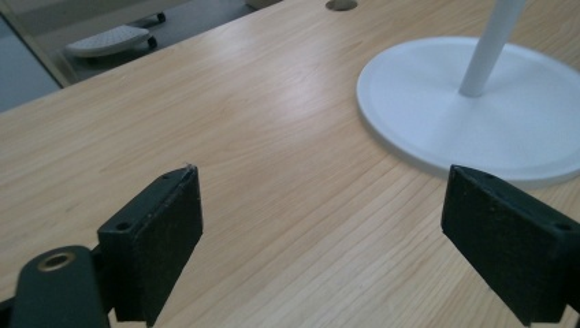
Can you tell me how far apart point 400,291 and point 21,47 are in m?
1.368

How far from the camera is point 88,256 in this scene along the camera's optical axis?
0.060 meters

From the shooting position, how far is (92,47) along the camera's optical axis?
1499 mm

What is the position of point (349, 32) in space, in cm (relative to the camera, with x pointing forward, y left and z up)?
(39.4, -7.9, 17.6)

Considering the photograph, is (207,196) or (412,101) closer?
(207,196)

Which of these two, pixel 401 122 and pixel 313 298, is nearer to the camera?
pixel 313 298

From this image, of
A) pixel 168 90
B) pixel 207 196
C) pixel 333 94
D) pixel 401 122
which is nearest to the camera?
pixel 207 196

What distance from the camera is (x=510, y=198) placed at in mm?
73

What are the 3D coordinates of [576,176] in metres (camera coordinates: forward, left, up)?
(0.219, -0.212, -0.009)

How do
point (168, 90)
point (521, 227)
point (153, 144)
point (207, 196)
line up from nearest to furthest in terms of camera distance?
point (521, 227) < point (207, 196) < point (153, 144) < point (168, 90)

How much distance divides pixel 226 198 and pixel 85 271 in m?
0.182

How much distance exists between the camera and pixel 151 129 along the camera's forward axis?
0.990ft

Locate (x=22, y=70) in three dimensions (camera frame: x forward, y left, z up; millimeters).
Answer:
(1043, 947, 333)

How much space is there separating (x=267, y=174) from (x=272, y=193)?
0.020m

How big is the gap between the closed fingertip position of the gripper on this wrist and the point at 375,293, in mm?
107

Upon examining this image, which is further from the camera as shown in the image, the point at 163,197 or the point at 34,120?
the point at 34,120

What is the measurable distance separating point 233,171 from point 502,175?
0.210 meters

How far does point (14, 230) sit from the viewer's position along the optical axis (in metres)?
0.236

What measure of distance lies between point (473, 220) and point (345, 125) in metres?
0.204

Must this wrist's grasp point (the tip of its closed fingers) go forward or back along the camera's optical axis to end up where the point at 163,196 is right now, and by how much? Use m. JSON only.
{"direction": "back", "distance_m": 0.037}

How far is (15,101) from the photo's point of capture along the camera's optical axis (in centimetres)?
109.4

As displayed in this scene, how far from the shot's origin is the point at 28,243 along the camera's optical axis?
0.741 feet

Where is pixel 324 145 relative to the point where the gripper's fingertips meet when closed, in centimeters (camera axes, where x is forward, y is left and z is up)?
(15.2, -2.1, 2.4)

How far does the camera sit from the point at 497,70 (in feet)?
0.969

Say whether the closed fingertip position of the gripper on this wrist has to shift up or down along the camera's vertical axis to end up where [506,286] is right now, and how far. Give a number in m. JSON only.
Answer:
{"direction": "down", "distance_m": 0.022}

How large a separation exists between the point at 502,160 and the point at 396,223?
0.329 feet

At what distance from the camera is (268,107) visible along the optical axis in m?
0.307
